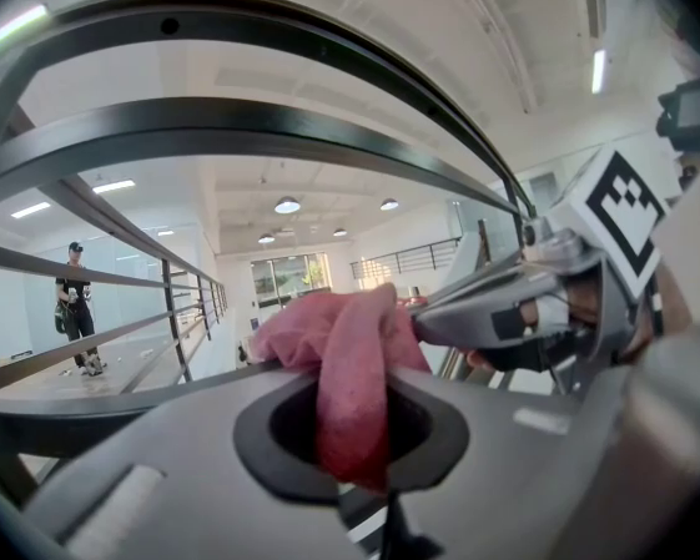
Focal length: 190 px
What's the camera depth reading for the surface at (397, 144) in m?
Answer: 0.176
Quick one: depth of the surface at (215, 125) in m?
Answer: 0.078
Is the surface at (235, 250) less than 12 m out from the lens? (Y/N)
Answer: Y
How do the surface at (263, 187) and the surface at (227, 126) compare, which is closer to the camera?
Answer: surface at (227, 126)
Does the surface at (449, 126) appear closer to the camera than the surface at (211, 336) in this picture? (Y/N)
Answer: Y
